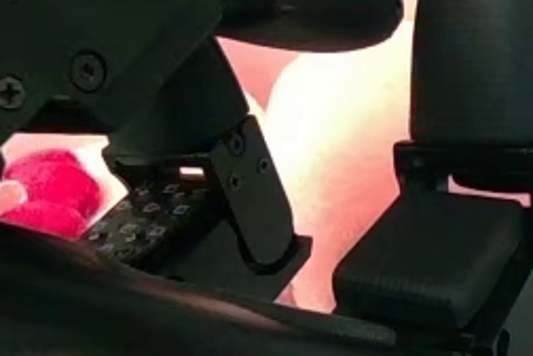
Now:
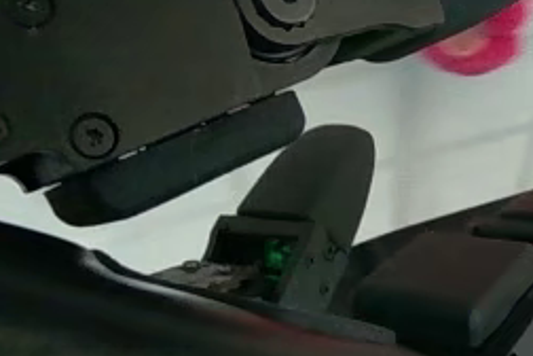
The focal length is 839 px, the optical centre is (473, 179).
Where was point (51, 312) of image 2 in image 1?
on the gripper
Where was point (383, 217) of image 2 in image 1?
out of view
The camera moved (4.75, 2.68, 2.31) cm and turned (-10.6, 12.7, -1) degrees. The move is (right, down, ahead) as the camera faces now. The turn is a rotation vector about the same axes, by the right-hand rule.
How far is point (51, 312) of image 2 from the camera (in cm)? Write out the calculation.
Match in image 1: it moves with the camera, so can't triangulate
Estimated depth ~ 6.0 cm
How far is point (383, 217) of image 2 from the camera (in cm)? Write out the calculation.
Match in image 1: out of view, so can't triangulate
Estimated depth ~ 56.4 cm
